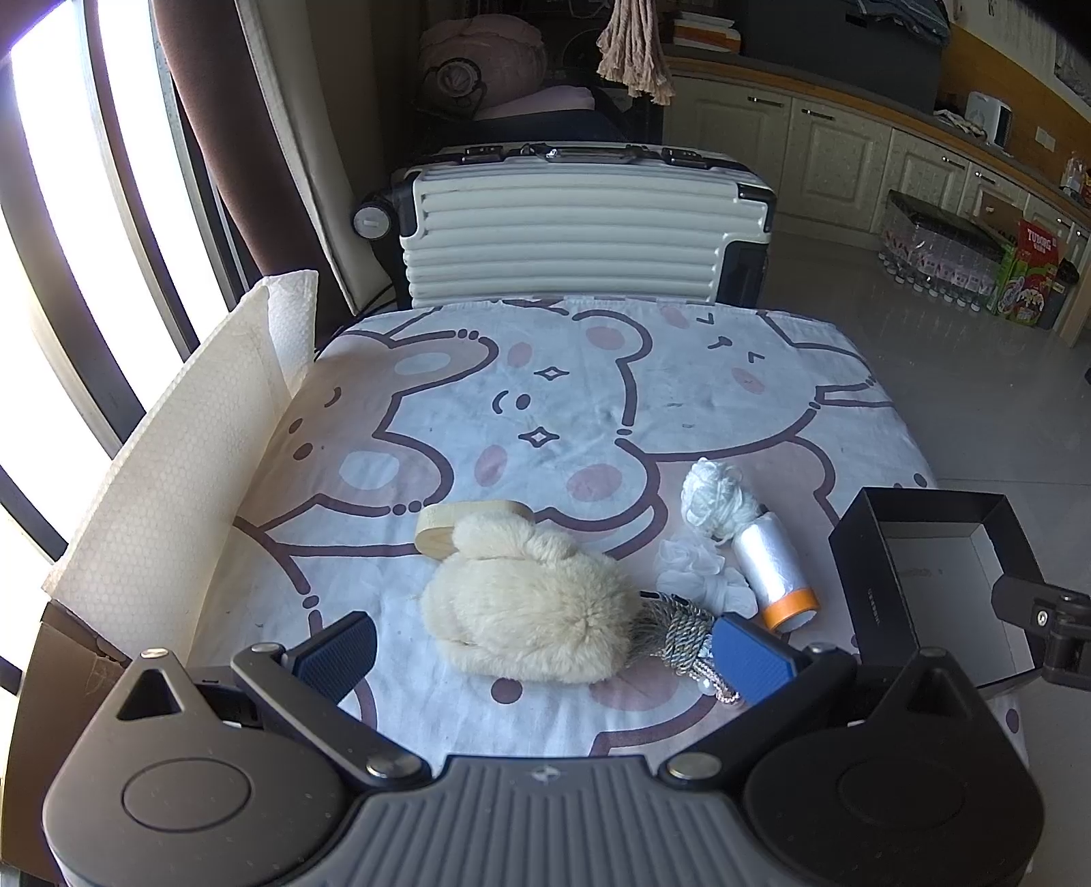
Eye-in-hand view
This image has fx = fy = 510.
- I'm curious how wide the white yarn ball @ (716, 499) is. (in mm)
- Just about 55 mm.
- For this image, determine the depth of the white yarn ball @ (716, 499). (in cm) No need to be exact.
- 37 cm.
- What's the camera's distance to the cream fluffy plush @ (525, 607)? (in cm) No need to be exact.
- 29 cm or so.
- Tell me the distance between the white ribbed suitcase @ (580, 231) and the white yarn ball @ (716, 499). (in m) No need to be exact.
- They're about 0.39 m apart.
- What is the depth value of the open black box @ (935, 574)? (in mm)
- I'd estimate 360 mm.
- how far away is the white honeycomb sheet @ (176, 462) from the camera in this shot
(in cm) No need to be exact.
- Somewhere near 35 cm.
